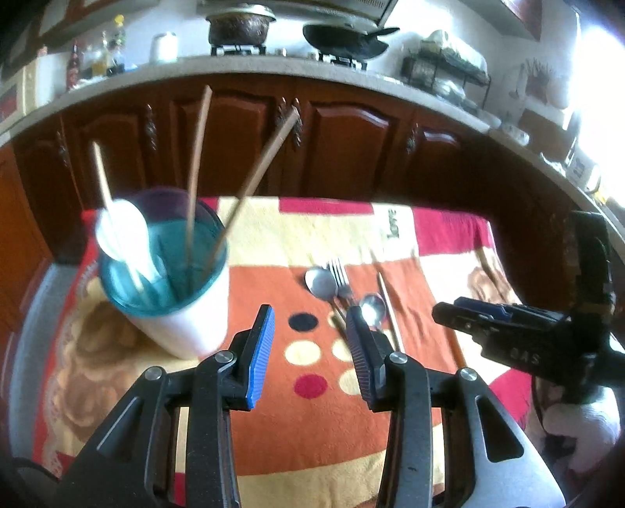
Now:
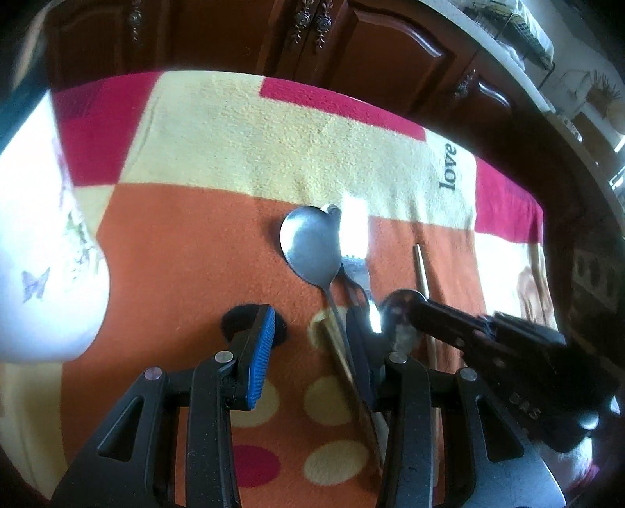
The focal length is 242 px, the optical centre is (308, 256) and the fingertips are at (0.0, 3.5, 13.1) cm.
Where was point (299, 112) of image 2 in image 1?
[301, 217]
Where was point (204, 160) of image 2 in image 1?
[259, 252]
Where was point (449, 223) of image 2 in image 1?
[399, 257]
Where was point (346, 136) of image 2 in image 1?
[327, 225]
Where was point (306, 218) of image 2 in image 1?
[316, 272]
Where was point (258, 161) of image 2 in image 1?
[287, 248]
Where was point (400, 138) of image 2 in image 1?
[358, 217]
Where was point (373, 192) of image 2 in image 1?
[349, 252]
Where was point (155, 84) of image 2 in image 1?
[217, 208]
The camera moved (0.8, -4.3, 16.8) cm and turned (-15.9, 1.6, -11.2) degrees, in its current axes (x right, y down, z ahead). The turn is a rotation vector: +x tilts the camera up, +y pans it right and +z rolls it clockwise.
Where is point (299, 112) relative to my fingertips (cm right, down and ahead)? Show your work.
Same point in image 1: (301, 217)
Lens distortion: too large to triangulate
Depth by eye ≈ 16.8 cm
Right of the camera ≈ -0.8 cm
Down from the camera ≈ -11.5 cm
Offset = (right, down, depth) - fingertips = (-0.8, -11.5, 16.8) - (0.0, 3.5, 13.1) = (-0.8, -15.0, 3.7) cm
Between the fingers? no
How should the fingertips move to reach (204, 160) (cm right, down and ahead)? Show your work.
Same point in image 1: (259, 252)
Lens distortion: too large to triangulate
Depth by eye ≈ 15.3 cm
Right of the camera ≈ -7.6 cm
Down from the camera ≈ -6.9 cm
Offset = (right, down, depth) - fingertips = (-7.6, -6.9, 15.3) - (0.0, 3.5, 13.1) = (-7.6, -10.4, 2.2) cm
Between the fingers? no
